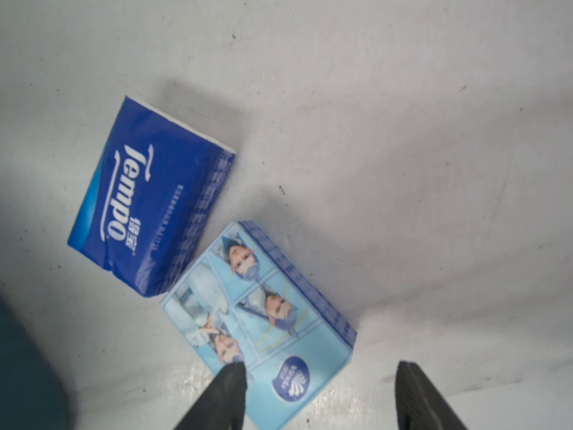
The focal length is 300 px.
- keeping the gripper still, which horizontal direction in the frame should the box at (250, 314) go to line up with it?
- right
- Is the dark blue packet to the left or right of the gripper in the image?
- left
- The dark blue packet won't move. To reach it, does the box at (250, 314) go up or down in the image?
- up
